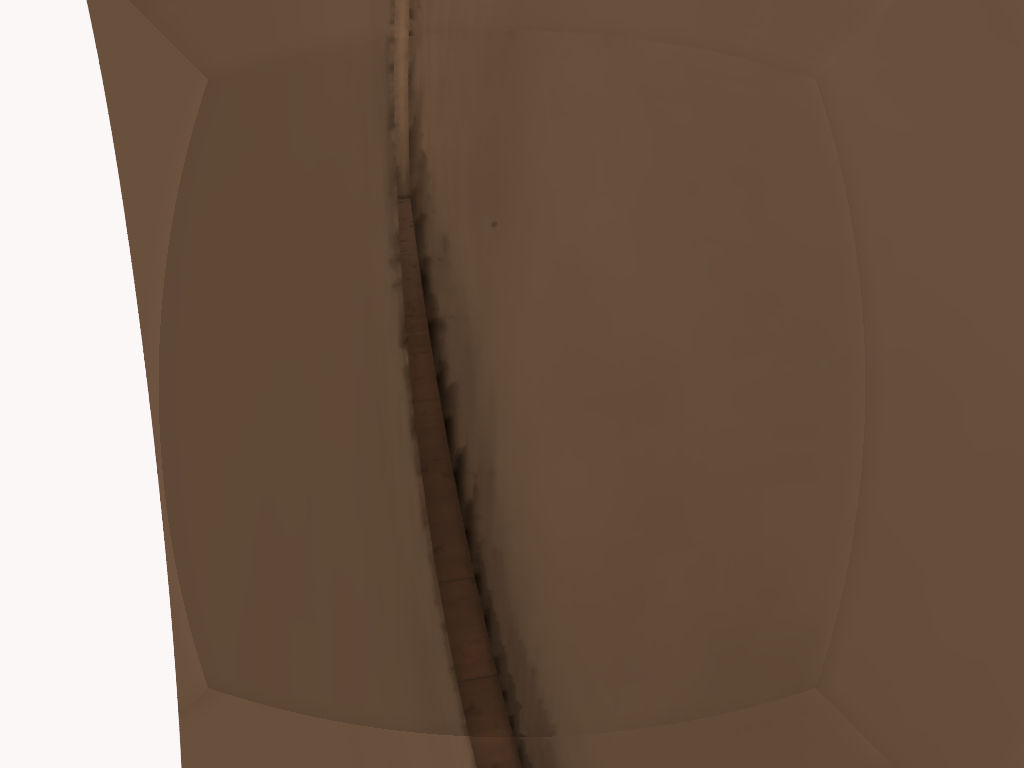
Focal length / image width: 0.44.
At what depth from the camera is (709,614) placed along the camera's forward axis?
136mm

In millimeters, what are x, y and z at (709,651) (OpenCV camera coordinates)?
(73, 99, 135)

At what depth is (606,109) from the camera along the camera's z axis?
16.7 cm

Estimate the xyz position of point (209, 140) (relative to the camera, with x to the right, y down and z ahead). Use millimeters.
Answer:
(-17, -14, 19)

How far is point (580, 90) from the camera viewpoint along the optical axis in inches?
7.36

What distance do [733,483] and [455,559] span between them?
3.806 feet

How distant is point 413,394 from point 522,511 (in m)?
1.265

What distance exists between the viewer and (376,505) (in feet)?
0.289

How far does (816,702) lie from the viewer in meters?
0.081

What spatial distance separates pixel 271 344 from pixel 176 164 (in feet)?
0.059

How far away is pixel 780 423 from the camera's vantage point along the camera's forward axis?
10.3 cm

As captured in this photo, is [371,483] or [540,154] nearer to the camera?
[371,483]

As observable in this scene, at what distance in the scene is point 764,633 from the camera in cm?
10.7

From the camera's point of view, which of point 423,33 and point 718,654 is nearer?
point 718,654

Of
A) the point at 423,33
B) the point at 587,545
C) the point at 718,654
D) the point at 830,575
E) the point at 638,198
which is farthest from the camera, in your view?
the point at 423,33

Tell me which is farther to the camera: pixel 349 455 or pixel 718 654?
pixel 718 654

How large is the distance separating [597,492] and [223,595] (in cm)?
23.1

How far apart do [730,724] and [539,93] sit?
0.337 m

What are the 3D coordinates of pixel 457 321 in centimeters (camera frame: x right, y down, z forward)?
(-9.7, -11.2, 79.5)

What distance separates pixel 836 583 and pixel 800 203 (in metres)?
0.092

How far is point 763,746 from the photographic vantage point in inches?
3.87

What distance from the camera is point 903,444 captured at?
0.066 meters

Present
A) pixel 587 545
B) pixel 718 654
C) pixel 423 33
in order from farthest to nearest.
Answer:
pixel 423 33 → pixel 587 545 → pixel 718 654
